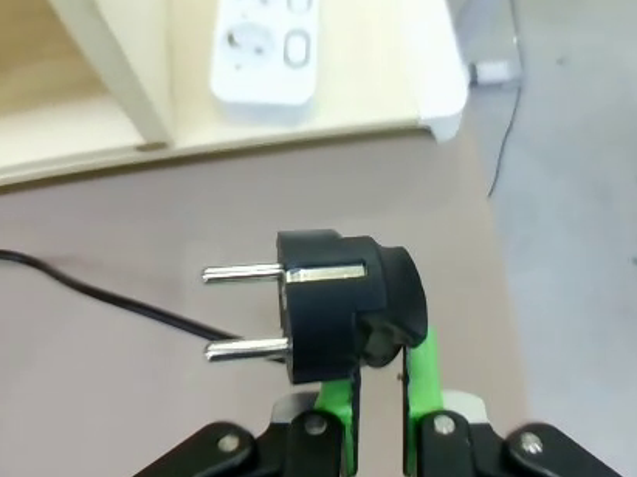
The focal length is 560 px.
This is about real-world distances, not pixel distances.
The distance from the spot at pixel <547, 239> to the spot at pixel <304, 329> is one hundred thirty-nine centimetres.
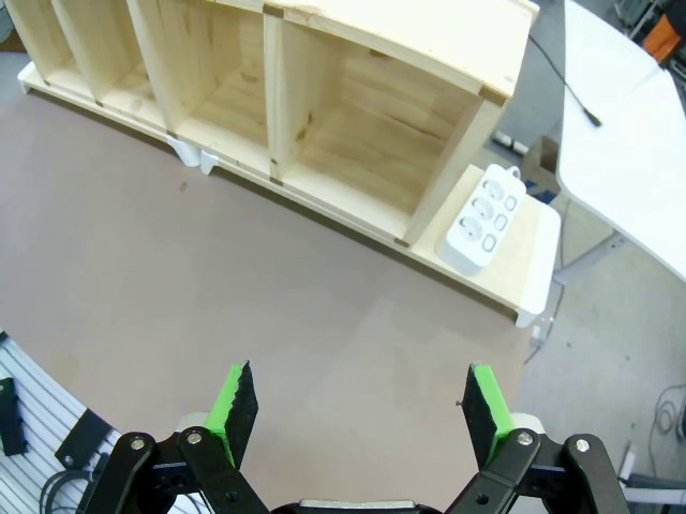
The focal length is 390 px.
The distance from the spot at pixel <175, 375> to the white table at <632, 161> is one hundred twelve centimetres.
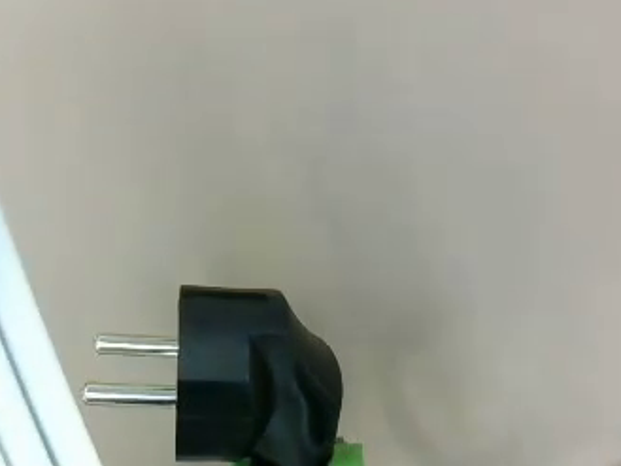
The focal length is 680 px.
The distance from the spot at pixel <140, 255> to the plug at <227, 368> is ten centimetres.
